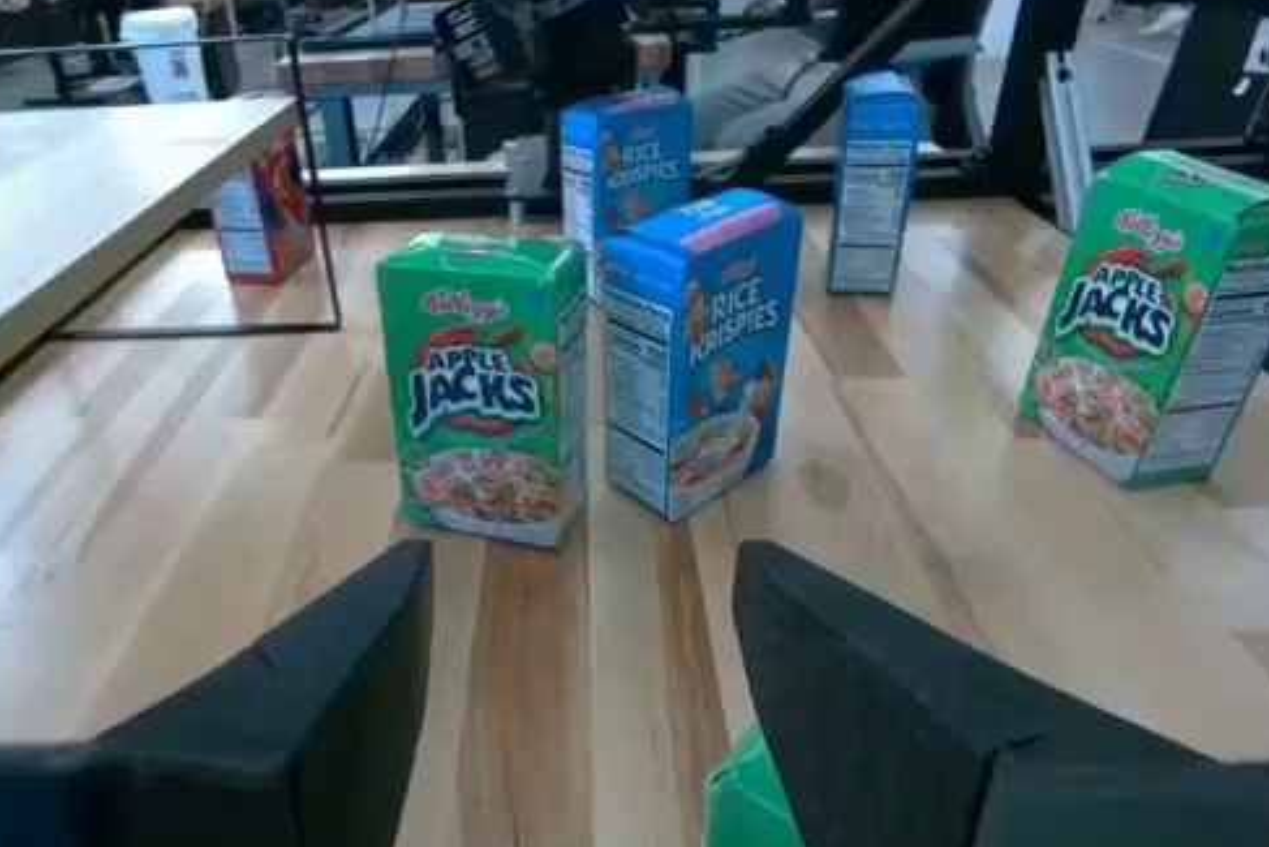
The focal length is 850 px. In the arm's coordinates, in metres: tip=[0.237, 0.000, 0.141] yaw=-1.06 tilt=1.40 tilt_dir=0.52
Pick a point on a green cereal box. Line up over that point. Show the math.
Green cereal box: at (1199, 241)
Going straight down, the gripper lands: below the image
Error right in the image ≈ 0.247 m
Error up in the image ≈ 0.227 m
Image right, in the arm's axes = (cos(yaw), sin(yaw)) = (cos(-1.06), sin(-1.06)) = (0.489, -0.872)
Image up, in the arm's axes = (-sin(yaw), cos(yaw)) = (0.872, 0.489)
Move = error right * image right + error up * image up = 0.247 * (0.489, -0.872) + 0.227 * (0.872, 0.489) = (0.319, -0.104) m
Goal = tip + move = (0.237, 0.000) + (0.319, -0.104) = (0.556, -0.104) m
Distance to move = sqrt(0.319^2 + (-0.104)^2) = 0.336 m
Lined up before the move (within 0.02 m)? 0.336 >= 0.02, so no
